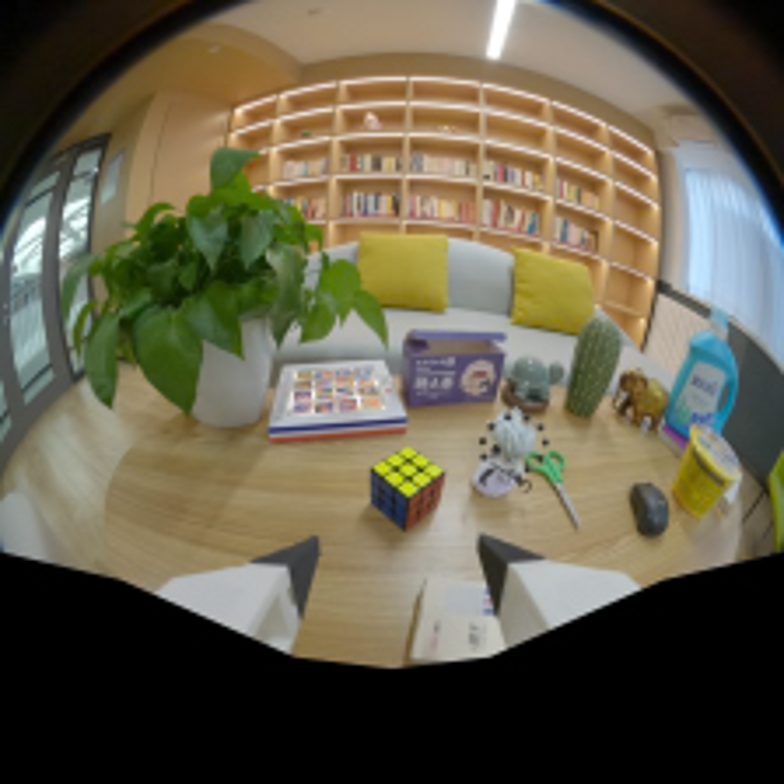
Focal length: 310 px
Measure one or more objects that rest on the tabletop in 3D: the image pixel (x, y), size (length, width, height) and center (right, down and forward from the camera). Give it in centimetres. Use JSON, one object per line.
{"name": "rubik's cube", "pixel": [407, 484], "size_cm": [5.4, 5.3, 5.5], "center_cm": [1.5, 10.2, 29.4]}

